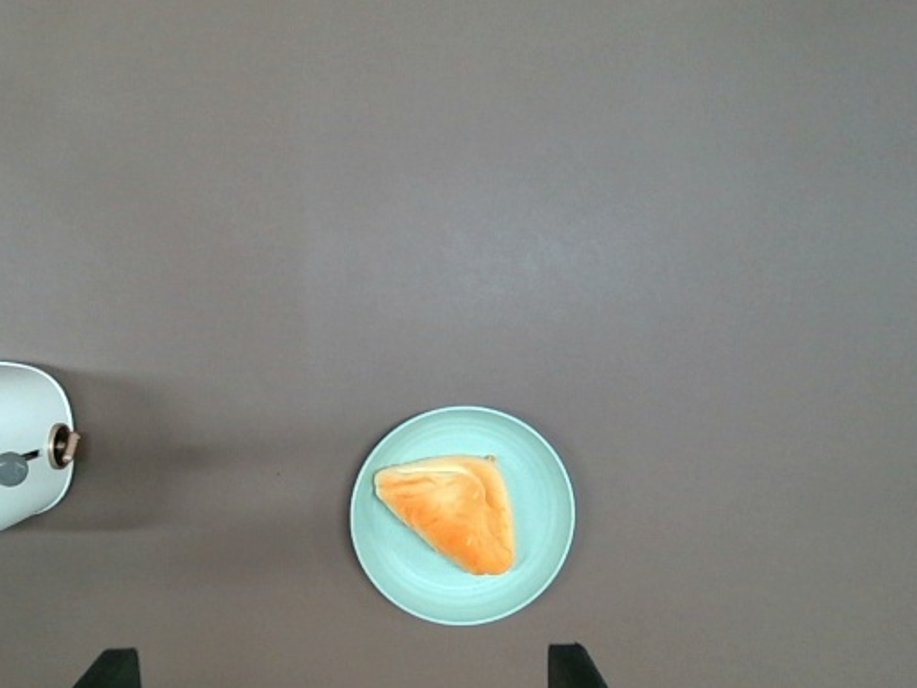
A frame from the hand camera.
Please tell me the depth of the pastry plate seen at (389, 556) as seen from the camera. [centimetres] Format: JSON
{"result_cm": 62.3}
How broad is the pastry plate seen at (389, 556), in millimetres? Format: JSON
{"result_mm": 200}
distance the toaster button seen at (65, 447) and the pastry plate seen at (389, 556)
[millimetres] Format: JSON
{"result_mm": 295}
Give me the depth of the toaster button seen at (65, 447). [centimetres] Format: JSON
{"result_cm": 58.1}
